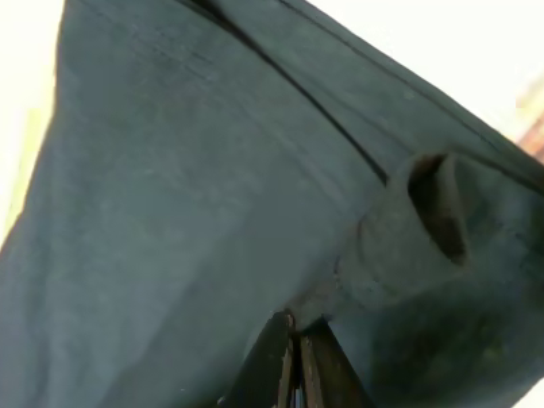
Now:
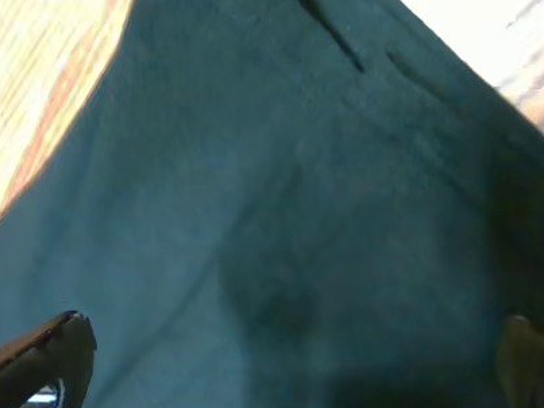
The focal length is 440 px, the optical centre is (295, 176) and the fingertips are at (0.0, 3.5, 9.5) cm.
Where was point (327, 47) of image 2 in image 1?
[231, 45]
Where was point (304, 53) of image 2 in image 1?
[213, 54]
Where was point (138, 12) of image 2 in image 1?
[63, 46]
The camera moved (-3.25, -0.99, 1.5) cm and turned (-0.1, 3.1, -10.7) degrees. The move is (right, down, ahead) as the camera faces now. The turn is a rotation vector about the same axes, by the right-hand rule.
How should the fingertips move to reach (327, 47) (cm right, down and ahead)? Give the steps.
Match in image 1: (231, 45)
Lens distortion: small
Without the rotation = (231, 45) rotated by (0.1, -3.1, 10.7) degrees = (232, 31)
Shift in x = 232 − 327 = -95 px
Pixels from centre = 232 − 295 = -63 px
Depth = (focal length × move right − pixels from centre × move ahead) / shift = (440 × (-3.25) − (-63) × 1.5) / (-95) = (-1430 − (-94.5)) / (-95) = -1335.5 / (-95) = 14.1 cm
Right of the camera = (x − centre x) × depth / focal length = (327 − 295) × 14.1 / 440 = 1.0 cm
Down from the camera = (y − centre y) × depth / focal length = (47 − 176) × 14.1 / 440 = -4.1 cm
From the fingertips = (right, down, depth) − fingertips = (1.0, -4.1, 14.1) − (0.0, 3.5, 9.5) = (1.0, -7.6, 4.6) cm
Would the fingertips close on that exact spot? no
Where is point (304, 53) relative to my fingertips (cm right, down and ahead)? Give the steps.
Match in image 1: (213, 54)
Lens distortion: small
Without the rotation = (213, 54) rotated by (0.1, -3.1, 10.7) degrees = (213, 36)
Shift in x = 213 − 304 = -91 px
Pixels from centre = 213 − 295 = -82 px
Depth = (focal length × move right − pixels from centre × move ahead) / shift = (440 × (-3.25) − (-82) × 1.5) / (-91) = (-1430 − (-123)) / (-91) = -1307 / (-91) = 14.4 cm
Right of the camera = (x − centre x) × depth / focal length = (304 − 295) × 14.4 / 440 = 0.3 cm
Down from the camera = (y − centre y) × depth / focal length = (53 − 176) × 14.4 / 440 = -4.0 cm
From the fingertips = (right, down, depth) − fingertips = (0.3, -4.0, 14.4) − (0.0, 3.5, 9.5) = (0.3, -7.5, 4.9) cm
Would the fingertips close on that exact spot? no
